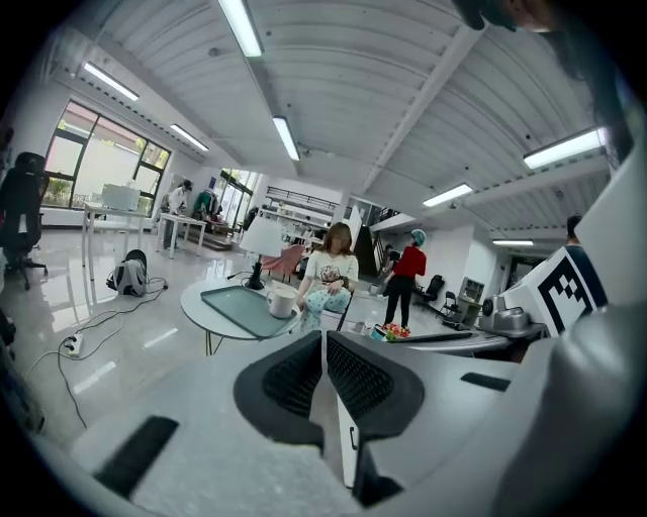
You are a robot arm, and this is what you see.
(1) Give the pixel coordinates of the cup. (Use 'unknown' if it's out of view.)
Solution: 281,300
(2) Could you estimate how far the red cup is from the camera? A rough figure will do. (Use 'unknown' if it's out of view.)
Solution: unknown
